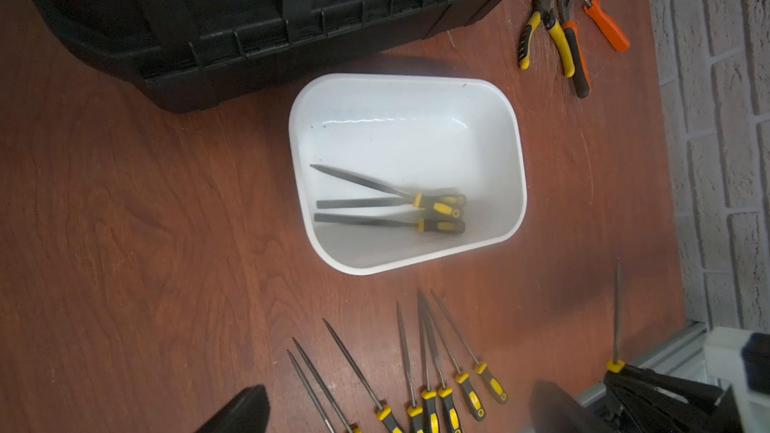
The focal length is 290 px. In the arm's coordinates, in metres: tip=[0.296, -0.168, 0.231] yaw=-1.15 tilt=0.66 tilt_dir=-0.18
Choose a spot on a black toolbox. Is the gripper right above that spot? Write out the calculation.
Black toolbox: pixel (205, 36)
Spot straight below the gripper: (316, 296)
Error right in the picture ≈ -0.079 m
Error up in the picture ≈ 0.160 m
Picture right, in the arm's axes = (cos(yaw), sin(yaw)) = (cos(-1.15), sin(-1.15)) = (0.408, -0.913)
Picture up, in the arm's axes = (-sin(yaw), cos(yaw)) = (0.913, 0.408)
Move = error right × picture right + error up × picture up = -0.079 × (0.408, -0.913) + 0.160 × (0.913, 0.408) = (0.114, 0.137) m
Target = tip + move = (0.296, -0.168) + (0.114, 0.137) = (0.410, -0.031) m
Length of the move = √(0.114² + 0.137²) = 0.178 m
Lined up (within 0.02 m)? 0.178 ≥ 0.02, so no
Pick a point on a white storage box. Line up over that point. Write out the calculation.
White storage box: pixel (423, 133)
Spot straight below the gripper: (316, 296)
Error right in the picture ≈ 0.121 m
Error up in the picture ≈ 0.177 m
Picture right, in the arm's axes = (cos(yaw), sin(yaw)) = (cos(-1.15), sin(-1.15)) = (0.408, -0.913)
Picture up, in the arm's axes = (-sin(yaw), cos(yaw)) = (0.913, 0.408)
Move = error right × picture right + error up × picture up = 0.121 × (0.408, -0.913) + 0.177 × (0.913, 0.408) = (0.211, -0.038) m
Target = tip + move = (0.296, -0.168) + (0.211, -0.038) = (0.507, -0.206) m
Length of the move = √(0.211² + (-0.038)²) = 0.214 m
Lined up before the move (within 0.02 m)? 0.214 ≥ 0.02, so no
